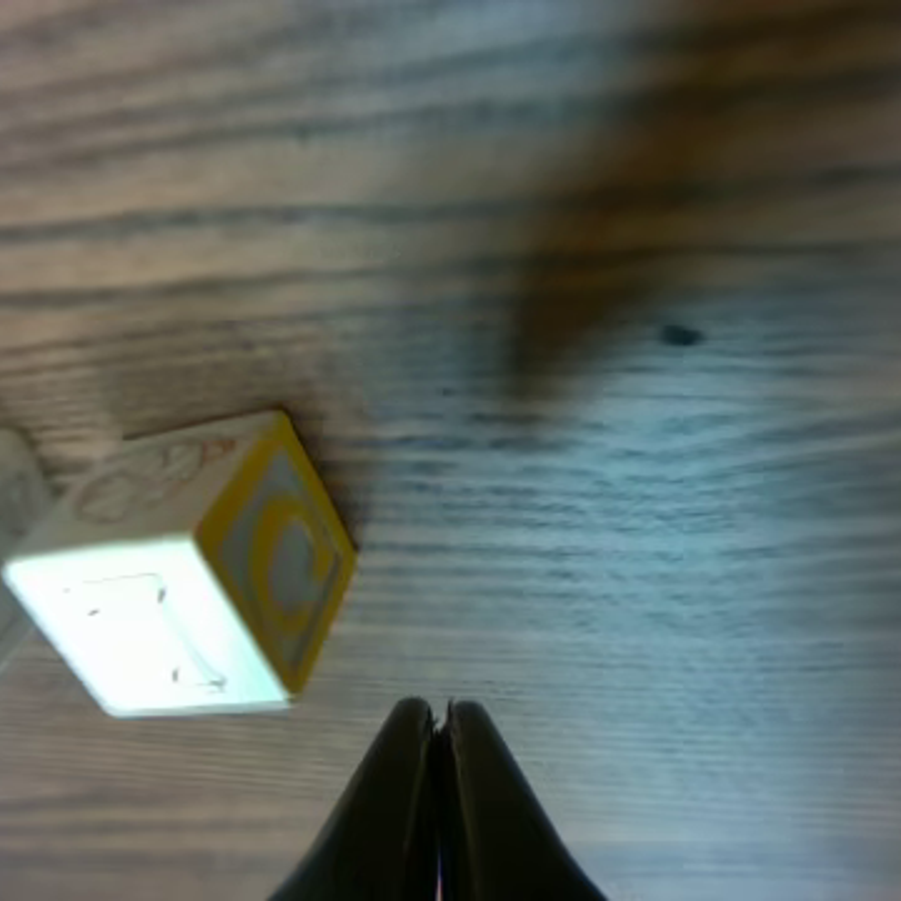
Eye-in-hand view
Operator: What distance separates the numbered block at column 178, row 574 from the camera? Tell me briefly.
Robot: The numbered block at column 178, row 574 is at a depth of 0.096 metres.
Operator: Before I do anything, I need to know how wide the numbered block at column 178, row 574 is. Tell me briefly.
Robot: The estimated width of the numbered block at column 178, row 574 is 0.042 metres.
